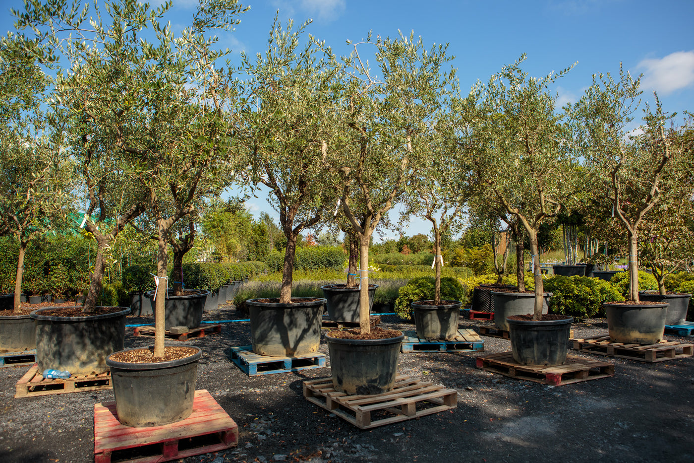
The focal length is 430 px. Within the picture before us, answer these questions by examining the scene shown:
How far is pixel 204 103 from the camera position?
5.27m

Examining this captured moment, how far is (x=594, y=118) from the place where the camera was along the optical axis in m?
8.44

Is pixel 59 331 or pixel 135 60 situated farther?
pixel 59 331

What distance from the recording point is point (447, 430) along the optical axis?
15.5ft

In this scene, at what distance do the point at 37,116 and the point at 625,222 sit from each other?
1143 centimetres

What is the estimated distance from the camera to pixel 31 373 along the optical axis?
627cm

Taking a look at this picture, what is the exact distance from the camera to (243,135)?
6496 millimetres

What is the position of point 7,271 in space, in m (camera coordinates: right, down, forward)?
(-9.71, 1.13, 12.36)

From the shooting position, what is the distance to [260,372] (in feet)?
22.7

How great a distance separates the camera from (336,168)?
6.51 metres

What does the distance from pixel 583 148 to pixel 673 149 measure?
1500 millimetres

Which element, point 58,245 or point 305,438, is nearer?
point 305,438

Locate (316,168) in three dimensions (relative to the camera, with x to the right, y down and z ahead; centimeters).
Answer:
(-48, -98, 676)

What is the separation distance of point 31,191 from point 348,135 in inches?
194

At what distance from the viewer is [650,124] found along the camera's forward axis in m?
8.25

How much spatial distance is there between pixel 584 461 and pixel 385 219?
8090mm

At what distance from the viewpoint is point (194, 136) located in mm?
4777

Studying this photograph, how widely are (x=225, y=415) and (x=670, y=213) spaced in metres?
10.6

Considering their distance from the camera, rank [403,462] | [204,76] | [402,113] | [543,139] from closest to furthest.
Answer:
1. [403,462]
2. [204,76]
3. [402,113]
4. [543,139]

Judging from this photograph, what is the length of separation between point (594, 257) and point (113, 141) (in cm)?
1112

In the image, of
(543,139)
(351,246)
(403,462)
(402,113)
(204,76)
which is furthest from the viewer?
(351,246)

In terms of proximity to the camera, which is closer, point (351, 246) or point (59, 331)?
point (59, 331)

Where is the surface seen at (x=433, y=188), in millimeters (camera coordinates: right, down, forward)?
(1449, -714, 7234)
